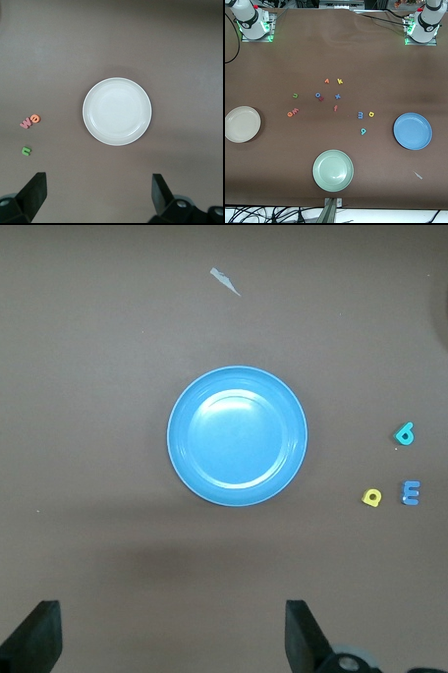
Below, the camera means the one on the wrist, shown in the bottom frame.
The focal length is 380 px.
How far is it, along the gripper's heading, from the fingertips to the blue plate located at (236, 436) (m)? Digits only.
0.395
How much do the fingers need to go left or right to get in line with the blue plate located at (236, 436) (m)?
right: 0.066
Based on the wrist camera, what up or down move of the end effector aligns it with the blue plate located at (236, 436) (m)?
up: 0.070
